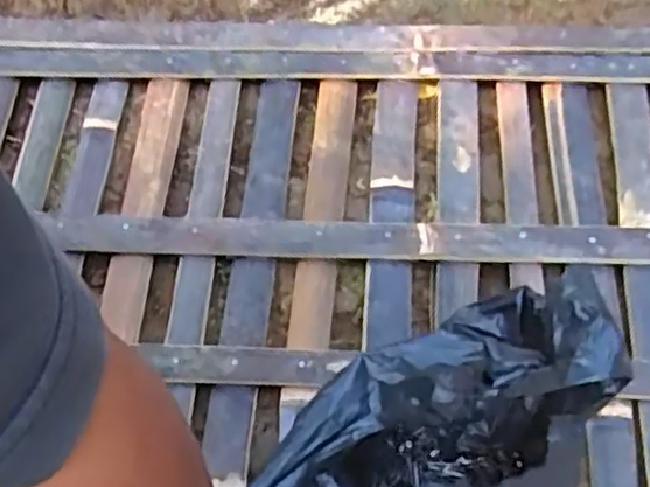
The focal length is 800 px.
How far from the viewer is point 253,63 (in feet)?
2.05

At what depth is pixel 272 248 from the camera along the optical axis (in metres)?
0.54

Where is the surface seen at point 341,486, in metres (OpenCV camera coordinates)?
(0.008, 0.121, 0.390)

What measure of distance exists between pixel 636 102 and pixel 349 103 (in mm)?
208

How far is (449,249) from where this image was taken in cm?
52.9

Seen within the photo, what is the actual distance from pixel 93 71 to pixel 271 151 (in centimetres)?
16.8

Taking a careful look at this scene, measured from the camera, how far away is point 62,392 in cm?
21.3

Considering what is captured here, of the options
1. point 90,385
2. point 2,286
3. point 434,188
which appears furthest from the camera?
point 434,188

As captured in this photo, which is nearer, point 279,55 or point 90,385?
point 90,385

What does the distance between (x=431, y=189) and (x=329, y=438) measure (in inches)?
10.42

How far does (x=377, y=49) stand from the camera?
2.033ft

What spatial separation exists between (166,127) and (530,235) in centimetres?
28.3

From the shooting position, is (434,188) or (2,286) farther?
(434,188)

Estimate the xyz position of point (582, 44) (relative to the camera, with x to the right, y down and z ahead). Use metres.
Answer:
(0.193, -0.148, 0.622)

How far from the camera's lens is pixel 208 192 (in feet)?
1.89

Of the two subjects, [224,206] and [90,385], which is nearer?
[90,385]

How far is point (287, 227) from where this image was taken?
548 millimetres

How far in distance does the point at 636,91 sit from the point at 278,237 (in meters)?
0.29

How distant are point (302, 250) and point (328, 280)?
0.03 m

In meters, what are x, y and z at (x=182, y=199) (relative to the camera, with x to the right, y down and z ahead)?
(-0.108, -0.033, 0.600)

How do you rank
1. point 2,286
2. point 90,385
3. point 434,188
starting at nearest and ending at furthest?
point 2,286
point 90,385
point 434,188

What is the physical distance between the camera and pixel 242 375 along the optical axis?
1.618ft

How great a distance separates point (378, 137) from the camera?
59.8cm
